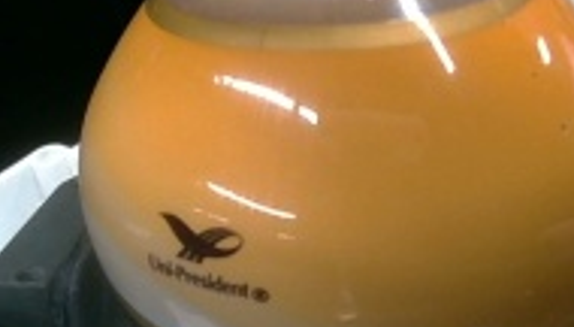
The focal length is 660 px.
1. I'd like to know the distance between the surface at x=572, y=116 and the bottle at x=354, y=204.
About 2.4 centimeters apart.
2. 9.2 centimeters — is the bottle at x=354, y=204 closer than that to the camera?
Yep
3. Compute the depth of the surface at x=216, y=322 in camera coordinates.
Maybe 6.6 centimeters.
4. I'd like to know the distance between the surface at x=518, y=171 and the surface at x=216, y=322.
Around 3.3 centimeters, point to point.
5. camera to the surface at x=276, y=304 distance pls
Maybe 6.2 centimeters.
